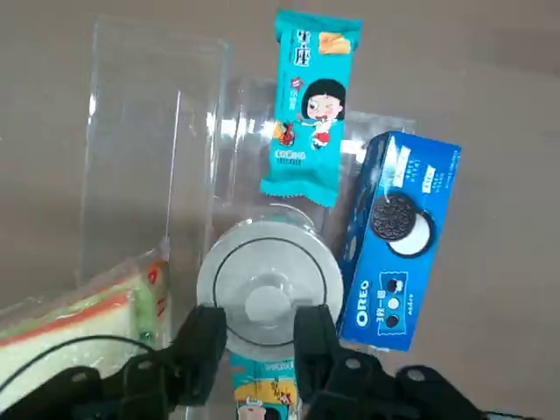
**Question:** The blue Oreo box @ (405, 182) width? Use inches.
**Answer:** 3.1 in

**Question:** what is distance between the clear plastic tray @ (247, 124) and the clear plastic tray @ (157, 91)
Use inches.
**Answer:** 3.7 in

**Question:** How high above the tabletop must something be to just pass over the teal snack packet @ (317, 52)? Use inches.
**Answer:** 5.0 in

